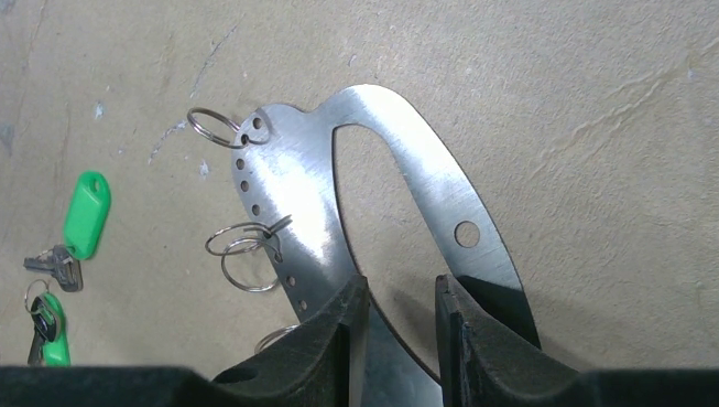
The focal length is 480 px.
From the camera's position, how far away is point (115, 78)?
0.23 m

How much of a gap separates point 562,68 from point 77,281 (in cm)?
25.2

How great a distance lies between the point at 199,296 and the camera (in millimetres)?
212

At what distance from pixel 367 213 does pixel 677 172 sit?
92 mm

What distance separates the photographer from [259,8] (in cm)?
17.8

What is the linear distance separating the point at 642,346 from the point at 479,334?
61 mm

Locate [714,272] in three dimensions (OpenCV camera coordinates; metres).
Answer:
(0.089, 0.017, 0.110)

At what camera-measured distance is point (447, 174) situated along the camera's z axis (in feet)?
0.48

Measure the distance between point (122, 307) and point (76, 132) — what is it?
87 mm

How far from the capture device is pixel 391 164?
0.16 meters

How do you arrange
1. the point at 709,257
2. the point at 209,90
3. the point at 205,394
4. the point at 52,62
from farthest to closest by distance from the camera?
1. the point at 52,62
2. the point at 209,90
3. the point at 709,257
4. the point at 205,394

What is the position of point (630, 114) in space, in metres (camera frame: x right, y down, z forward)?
(0.069, -0.023, 0.117)

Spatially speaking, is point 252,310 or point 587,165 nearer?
point 587,165

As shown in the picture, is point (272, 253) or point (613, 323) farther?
point (272, 253)

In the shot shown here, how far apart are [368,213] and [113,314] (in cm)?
16.0

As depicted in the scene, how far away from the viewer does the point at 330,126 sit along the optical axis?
16.6 cm

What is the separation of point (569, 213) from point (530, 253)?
0.053 feet

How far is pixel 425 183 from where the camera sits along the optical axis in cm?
15.0

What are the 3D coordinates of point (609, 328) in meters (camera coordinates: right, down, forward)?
(0.069, 0.034, 0.124)

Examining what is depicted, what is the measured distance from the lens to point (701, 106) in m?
0.11

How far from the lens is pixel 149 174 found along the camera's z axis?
0.22m

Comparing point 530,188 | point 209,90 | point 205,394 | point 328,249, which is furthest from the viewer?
point 209,90

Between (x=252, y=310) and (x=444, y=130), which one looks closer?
(x=444, y=130)
